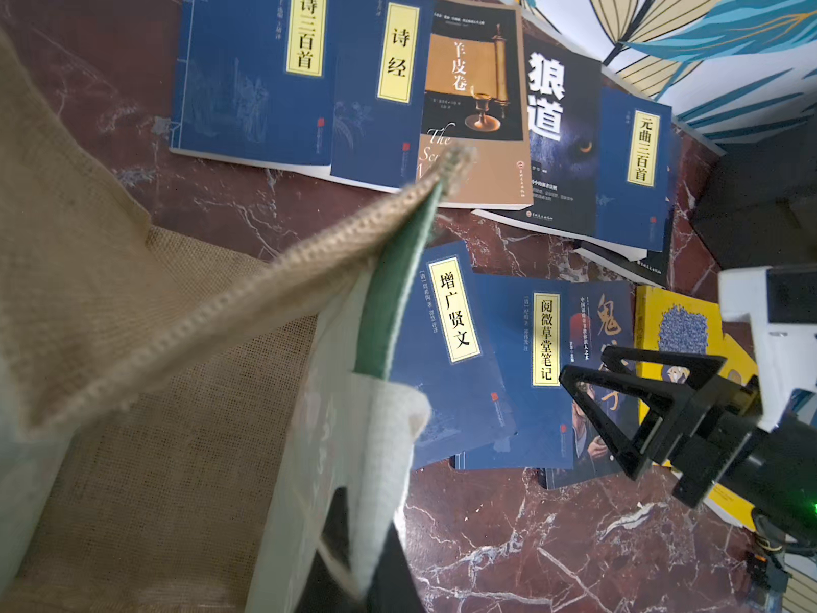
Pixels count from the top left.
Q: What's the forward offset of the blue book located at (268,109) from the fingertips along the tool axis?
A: 263 millimetres
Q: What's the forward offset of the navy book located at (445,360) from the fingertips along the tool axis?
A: 215 millimetres
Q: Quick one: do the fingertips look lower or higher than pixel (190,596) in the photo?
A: higher
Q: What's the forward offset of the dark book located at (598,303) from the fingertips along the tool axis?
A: 303 millimetres
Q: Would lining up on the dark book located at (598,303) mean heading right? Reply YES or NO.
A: YES
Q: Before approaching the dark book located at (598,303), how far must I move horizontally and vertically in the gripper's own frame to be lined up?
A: right by 288 millimetres; down by 94 millimetres
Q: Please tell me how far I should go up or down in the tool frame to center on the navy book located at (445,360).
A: down by 109 millimetres
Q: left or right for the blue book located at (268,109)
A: left
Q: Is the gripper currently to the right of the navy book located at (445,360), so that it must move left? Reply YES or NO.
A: NO
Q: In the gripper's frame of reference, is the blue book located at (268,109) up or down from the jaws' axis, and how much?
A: up by 96 millimetres
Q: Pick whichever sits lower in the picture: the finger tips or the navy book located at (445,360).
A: the finger tips
